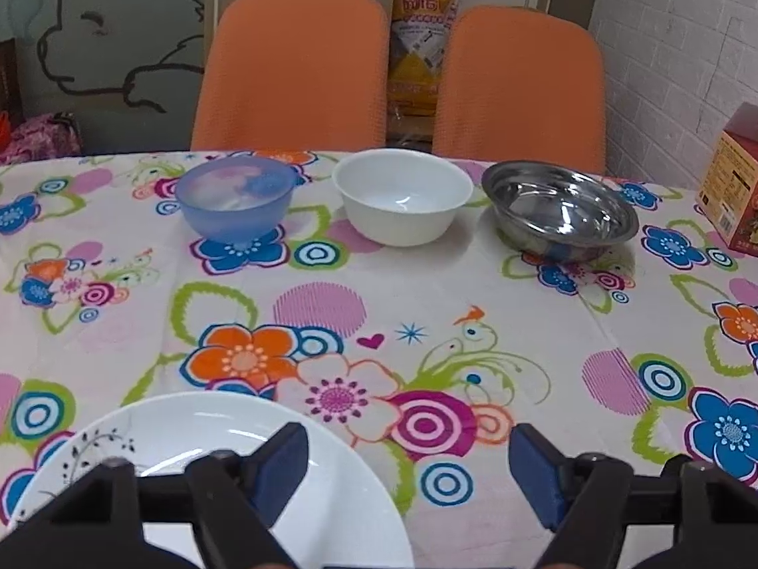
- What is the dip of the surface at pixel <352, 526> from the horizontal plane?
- 52°
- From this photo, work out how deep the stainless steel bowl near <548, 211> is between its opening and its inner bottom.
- 3 cm
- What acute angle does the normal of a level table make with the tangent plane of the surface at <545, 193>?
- 56°
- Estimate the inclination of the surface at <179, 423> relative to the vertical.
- 37°
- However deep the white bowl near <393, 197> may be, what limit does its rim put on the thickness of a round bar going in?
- 11 cm
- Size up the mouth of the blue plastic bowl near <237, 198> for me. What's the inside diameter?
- 10 cm
